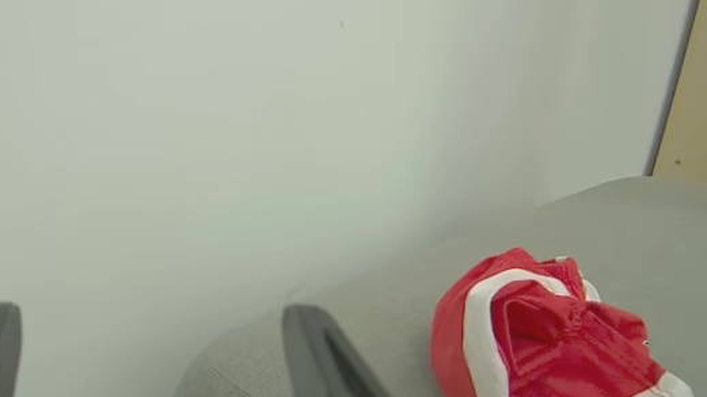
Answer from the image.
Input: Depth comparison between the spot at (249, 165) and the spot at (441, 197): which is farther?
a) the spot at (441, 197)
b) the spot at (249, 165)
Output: a
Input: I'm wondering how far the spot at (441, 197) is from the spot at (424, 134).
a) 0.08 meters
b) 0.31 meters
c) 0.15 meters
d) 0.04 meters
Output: c
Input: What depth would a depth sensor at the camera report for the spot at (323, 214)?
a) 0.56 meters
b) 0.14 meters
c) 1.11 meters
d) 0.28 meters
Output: c
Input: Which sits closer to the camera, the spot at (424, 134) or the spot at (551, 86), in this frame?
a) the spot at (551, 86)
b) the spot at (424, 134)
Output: b
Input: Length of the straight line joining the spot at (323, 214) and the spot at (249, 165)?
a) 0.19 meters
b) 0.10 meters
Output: a
